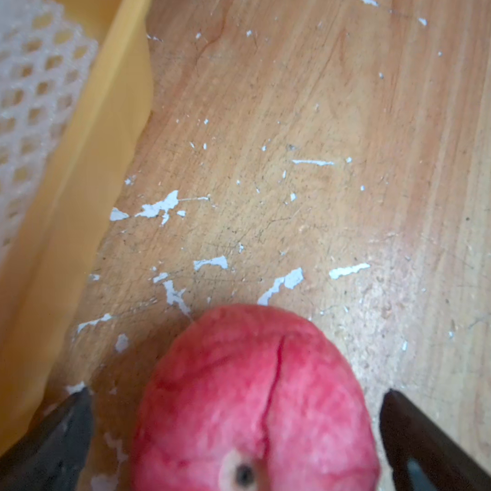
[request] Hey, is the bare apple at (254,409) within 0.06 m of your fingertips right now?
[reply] Yes.
